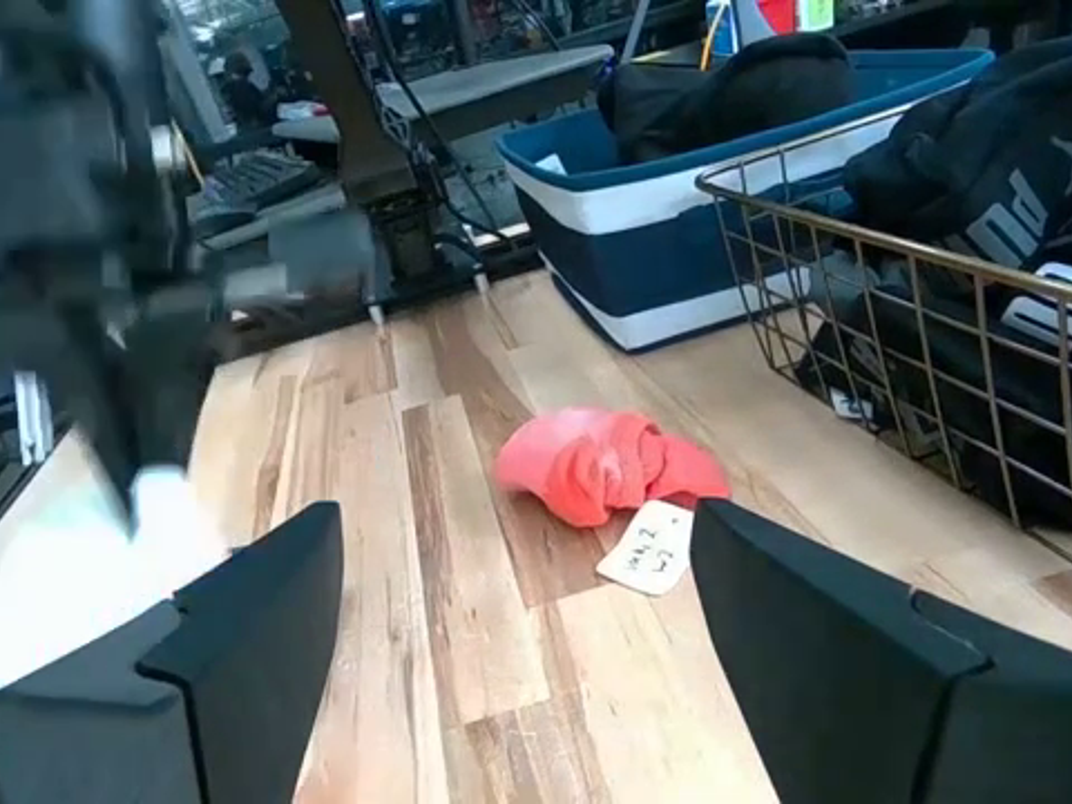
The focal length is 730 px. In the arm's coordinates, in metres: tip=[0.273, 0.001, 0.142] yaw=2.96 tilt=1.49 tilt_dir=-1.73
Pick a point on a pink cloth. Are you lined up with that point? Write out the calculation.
Pink cloth: at (610, 467)
Spot straight below the gripper: below the picture
Offset right in the picture ≈ 0.028 m
Offset up in the picture ≈ 0.205 m
Picture right, in the arm's axes = (cos(yaw), sin(yaw)) = (cos(2.96), sin(2.96)) = (-0.984, 0.181)
Picture up, in the arm's axes = (-sin(yaw), cos(yaw)) = (-0.181, -0.984)
Move = offset right × picture right + offset up × picture up = 0.028 × (-0.984, 0.181) + 0.205 × (-0.181, -0.984) = (-0.065, -0.197) m
New position = tip + move = (0.273, 0.001) + (-0.065, -0.197) = (0.208, -0.196) m
Distance to move = √((-0.065)² + (-0.197)²) = 0.207 m
Lined up (within 0.02 m)? 0.207 ≥ 0.02, so no
